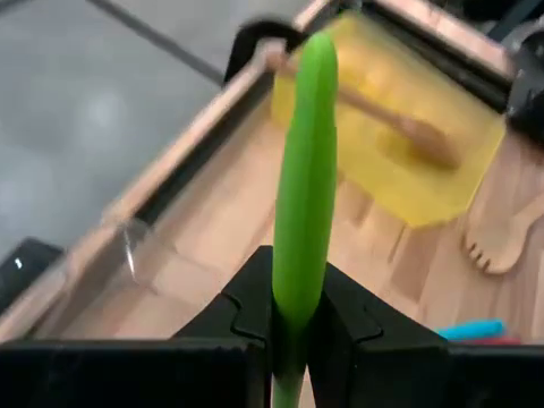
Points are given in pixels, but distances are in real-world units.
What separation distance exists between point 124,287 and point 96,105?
4.076ft

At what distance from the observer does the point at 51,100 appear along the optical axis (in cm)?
131.1

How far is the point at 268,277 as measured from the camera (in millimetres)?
85

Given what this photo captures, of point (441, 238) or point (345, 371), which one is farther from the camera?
point (441, 238)

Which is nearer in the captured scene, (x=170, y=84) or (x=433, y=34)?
(x=433, y=34)

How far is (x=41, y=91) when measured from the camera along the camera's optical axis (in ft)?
4.314

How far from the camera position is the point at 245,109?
464mm

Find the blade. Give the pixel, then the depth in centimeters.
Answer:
(306, 146), 6.6 centimeters

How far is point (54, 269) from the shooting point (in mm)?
313

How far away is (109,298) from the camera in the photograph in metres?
0.318

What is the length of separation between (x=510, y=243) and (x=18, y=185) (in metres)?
1.305

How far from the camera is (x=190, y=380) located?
34mm

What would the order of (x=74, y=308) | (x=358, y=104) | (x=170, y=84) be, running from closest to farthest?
1. (x=74, y=308)
2. (x=358, y=104)
3. (x=170, y=84)

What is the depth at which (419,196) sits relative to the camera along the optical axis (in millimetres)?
415

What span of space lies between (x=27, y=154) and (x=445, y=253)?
4.241 ft

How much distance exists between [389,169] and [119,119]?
1213mm

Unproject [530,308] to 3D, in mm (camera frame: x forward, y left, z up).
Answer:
(443, -303, -123)

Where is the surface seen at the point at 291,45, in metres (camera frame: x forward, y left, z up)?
(0.500, -0.026, 0.214)
